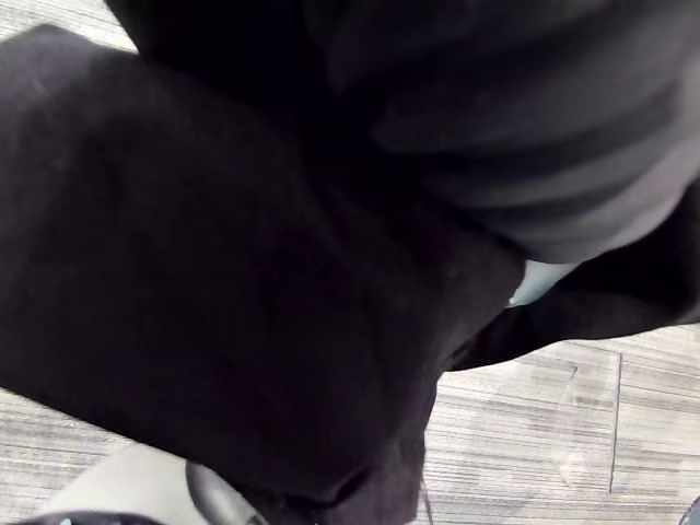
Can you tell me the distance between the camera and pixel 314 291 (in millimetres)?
61

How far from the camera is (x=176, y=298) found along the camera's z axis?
0.057m

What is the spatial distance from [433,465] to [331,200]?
72.9cm

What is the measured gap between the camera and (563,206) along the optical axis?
55 millimetres

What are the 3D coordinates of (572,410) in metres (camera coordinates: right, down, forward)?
(0.494, 0.321, 0.773)

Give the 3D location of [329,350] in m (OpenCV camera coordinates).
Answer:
(-0.006, 0.014, 0.061)

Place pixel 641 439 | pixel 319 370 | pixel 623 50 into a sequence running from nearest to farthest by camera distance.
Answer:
pixel 623 50
pixel 319 370
pixel 641 439

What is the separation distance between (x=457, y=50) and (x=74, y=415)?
9.1cm

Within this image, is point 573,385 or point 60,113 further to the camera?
point 573,385

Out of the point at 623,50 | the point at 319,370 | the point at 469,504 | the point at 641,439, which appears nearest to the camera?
the point at 623,50

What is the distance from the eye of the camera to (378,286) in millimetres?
63

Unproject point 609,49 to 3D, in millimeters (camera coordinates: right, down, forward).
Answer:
(29, -26, 38)

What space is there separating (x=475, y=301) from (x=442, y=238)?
0.62 inches

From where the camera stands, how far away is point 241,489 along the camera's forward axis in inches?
2.40

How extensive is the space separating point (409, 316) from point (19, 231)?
2.51 inches

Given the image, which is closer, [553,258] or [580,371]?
[553,258]

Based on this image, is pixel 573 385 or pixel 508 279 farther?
pixel 573 385

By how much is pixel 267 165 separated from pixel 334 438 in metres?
0.052

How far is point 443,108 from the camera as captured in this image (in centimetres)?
4.5

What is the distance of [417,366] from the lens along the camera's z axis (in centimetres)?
6.5

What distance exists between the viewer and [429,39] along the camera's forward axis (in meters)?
0.041

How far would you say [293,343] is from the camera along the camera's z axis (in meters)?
0.060

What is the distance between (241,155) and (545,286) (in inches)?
3.07
